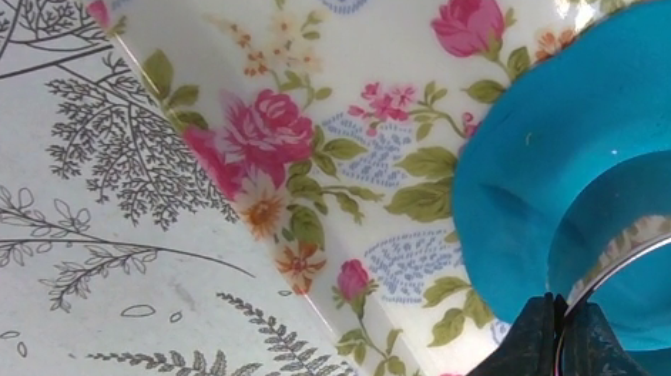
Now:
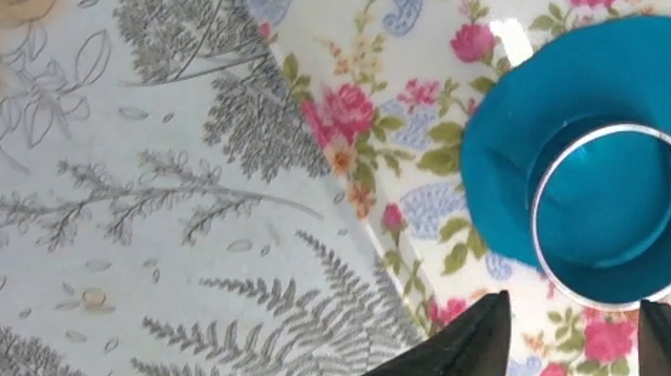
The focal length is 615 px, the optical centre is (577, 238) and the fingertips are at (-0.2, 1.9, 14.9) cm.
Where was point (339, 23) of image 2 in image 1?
out of view
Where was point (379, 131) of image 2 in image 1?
[325, 161]
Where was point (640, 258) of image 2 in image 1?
out of view
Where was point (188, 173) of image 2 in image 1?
[39, 217]
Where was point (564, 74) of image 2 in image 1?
[616, 76]
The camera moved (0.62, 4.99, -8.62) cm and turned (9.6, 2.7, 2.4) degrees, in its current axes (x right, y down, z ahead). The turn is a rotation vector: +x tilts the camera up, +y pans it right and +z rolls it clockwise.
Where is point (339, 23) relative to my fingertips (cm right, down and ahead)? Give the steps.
In image 1: out of view, so can't triangulate
Estimated depth ≈ 21.8 cm
Right of the camera = (x - centre x) · depth / focal length = (339 - 577) · 21.8 / 615 = -8.4 cm
Down from the camera = (y - centre y) · depth / focal length = (23 - 238) · 21.8 / 615 = -7.6 cm
From the fingertips = (right, down, depth) - fingertips = (-8.4, -7.6, 21.8) - (-0.2, 1.9, 14.9) = (-8.2, -9.5, 6.9) cm
Would closing now pinch that exact spot? no
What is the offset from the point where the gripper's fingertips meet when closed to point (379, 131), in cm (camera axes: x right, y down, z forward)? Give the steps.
In image 1: (325, 161)
Lens distortion: small
Without the rotation = (325, 161) rotated by (-9.6, -2.7, -2.4) degrees = (291, 275)
Disparity in y = 275 - 131 = 144 px
Pixels from centre = 275 - 238 = 37 px
Depth = (focal length · move down - pixels from centre · move ahead) / disparity = (615 · 4.99 - 37 · (-8.62)) / 144 = (3068.85 - (-318.94)) / 144 = 3387.79 / 144 = 23.5 cm
Right of the camera = (x - centre x) · depth / focal length = (379 - 577) · 23.5 / 615 = -7.6 cm
Down from the camera = (y - centre y) · depth / focal length = (131 - 238) · 23.5 / 615 = -4.1 cm
From the fingertips = (right, down, depth) - fingertips = (-7.6, -4.1, 23.5) - (-0.2, 1.9, 14.9) = (-7.4, -6.0, 8.6) cm
Would closing now pinch that exact spot? no
